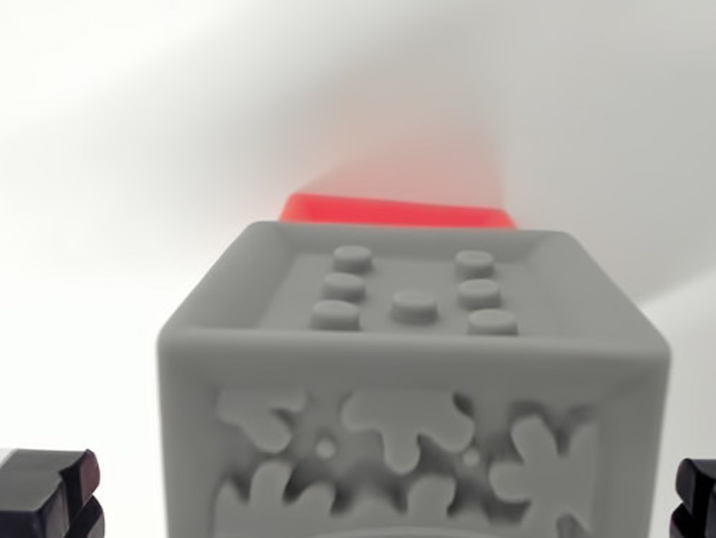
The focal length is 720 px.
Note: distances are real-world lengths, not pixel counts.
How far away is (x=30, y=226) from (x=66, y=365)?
0.126 ft

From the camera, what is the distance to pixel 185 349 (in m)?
0.079

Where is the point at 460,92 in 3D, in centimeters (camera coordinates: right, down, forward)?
(2.5, -4.2, 17.4)

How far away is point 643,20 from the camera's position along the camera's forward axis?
166mm

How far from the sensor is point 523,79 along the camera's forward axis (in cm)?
17.2

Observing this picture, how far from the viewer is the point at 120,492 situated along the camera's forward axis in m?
0.211

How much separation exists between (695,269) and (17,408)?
185mm

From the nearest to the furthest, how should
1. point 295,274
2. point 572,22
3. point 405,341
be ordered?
1. point 405,341
2. point 295,274
3. point 572,22

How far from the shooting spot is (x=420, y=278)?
108mm

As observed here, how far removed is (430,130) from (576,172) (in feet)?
0.123

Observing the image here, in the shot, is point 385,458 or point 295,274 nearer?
point 385,458

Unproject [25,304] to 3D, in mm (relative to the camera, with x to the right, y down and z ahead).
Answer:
(-87, 9, 196)

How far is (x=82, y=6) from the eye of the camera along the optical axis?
0.174 meters

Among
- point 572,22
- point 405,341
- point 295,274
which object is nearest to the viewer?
point 405,341

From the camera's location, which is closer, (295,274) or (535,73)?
(295,274)

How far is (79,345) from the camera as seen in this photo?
199 mm

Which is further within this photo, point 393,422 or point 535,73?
point 535,73

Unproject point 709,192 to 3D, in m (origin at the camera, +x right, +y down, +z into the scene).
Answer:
(0.087, -0.019, 0.176)

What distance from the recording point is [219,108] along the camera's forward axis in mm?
179

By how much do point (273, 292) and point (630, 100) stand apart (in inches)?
4.46

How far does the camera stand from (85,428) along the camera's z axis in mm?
206

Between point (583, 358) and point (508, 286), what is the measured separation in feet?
0.099
